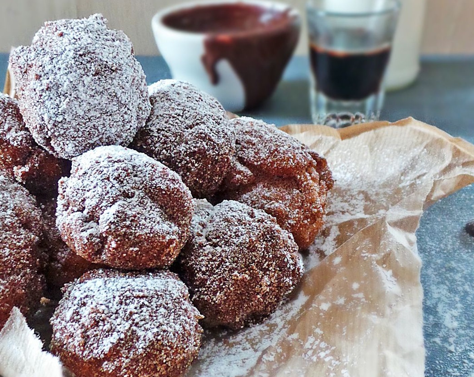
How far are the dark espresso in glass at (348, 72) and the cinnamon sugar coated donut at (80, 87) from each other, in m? Approx. 0.221 m.
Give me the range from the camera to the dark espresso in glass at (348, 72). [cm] Approx. 45.3 cm.
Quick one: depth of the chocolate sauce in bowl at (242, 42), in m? Approx. 0.411 m.
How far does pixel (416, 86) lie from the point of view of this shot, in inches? Approx. 21.2 in.
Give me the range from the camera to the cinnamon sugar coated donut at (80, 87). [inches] Approx. 10.5 in.
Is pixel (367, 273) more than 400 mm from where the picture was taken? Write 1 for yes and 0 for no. 0
